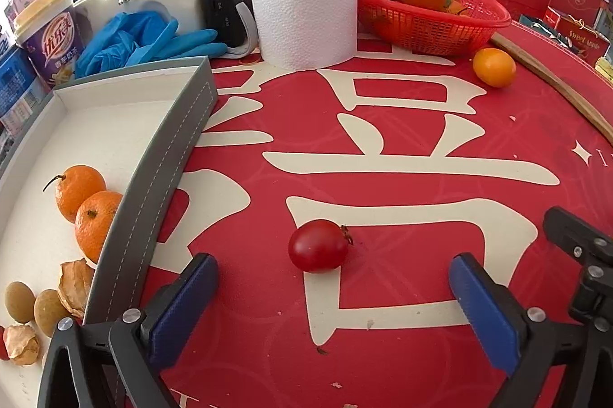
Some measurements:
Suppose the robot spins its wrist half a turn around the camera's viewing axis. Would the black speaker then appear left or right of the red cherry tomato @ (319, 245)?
Right
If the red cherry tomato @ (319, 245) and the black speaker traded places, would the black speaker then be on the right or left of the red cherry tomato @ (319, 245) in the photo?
Right
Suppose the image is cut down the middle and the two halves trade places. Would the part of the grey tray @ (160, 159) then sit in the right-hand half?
Yes
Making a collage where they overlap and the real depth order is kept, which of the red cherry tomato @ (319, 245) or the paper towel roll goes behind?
The paper towel roll
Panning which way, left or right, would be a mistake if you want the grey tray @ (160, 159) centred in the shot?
Right
